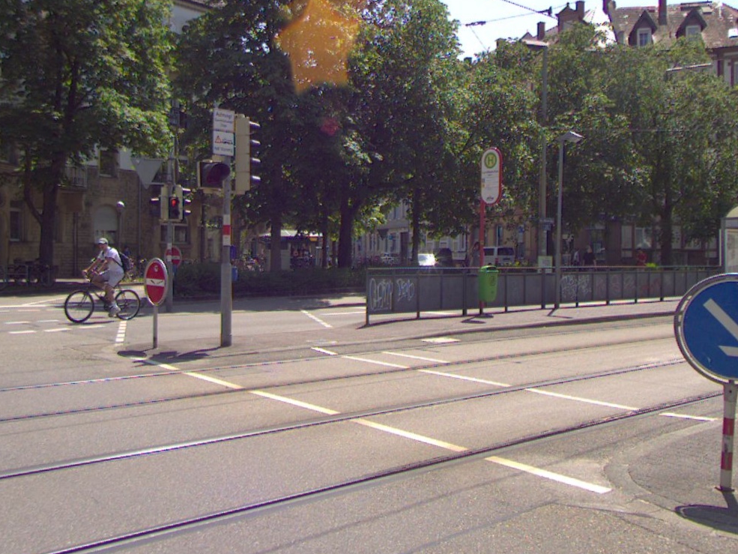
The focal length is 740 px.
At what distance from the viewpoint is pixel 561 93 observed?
36.9m

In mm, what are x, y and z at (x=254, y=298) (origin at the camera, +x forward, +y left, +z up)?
(20637, 3263, -587)

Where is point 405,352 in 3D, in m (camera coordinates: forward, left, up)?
(10.44, -0.49, -1.01)

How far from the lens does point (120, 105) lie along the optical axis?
1037 inches

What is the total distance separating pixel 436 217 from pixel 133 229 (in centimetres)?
1675

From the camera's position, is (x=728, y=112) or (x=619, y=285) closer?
(x=619, y=285)

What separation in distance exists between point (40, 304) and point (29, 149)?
48.9 feet

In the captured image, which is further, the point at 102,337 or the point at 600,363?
the point at 102,337

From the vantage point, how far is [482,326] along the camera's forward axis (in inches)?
536

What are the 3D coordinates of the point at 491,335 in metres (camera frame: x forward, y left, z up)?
(12.53, -2.01, -0.92)

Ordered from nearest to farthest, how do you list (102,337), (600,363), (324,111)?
1. (600,363)
2. (102,337)
3. (324,111)

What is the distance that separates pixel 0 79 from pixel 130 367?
25801mm

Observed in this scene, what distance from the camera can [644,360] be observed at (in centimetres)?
1014

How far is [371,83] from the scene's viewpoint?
27218mm

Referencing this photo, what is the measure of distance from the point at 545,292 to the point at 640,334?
204 inches

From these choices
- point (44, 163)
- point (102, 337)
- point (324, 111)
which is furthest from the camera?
point (44, 163)

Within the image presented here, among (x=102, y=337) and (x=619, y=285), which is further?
(x=619, y=285)

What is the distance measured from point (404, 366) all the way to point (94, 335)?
549 cm

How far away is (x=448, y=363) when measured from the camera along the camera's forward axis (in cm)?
947

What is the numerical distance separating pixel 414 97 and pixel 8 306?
53.6ft

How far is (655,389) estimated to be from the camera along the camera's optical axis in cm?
803

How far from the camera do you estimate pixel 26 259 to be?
27875mm

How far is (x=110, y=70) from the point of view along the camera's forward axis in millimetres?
27539
